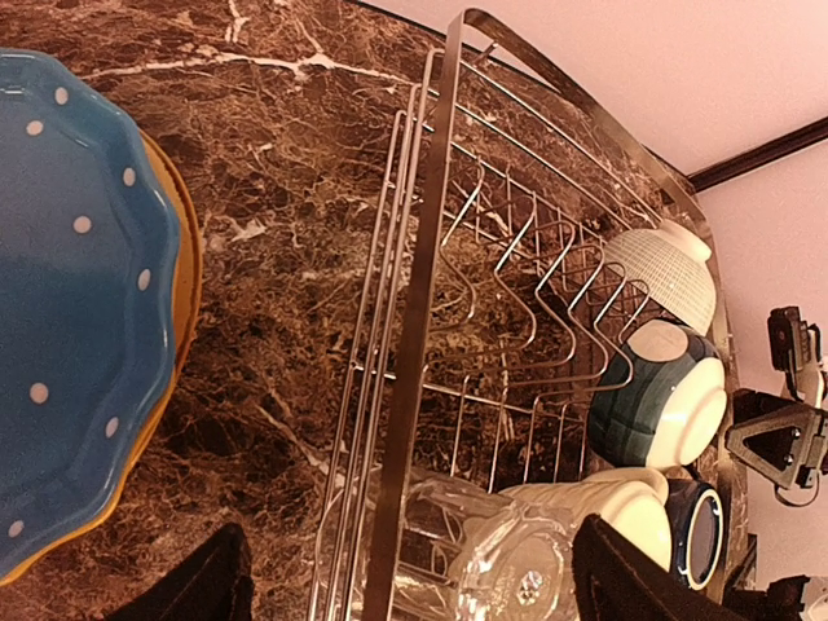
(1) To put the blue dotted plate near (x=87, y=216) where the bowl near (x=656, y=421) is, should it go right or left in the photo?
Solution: right
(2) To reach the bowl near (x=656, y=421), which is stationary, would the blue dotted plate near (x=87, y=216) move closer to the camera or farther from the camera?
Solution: farther
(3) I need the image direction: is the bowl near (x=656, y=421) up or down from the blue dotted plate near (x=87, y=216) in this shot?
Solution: down
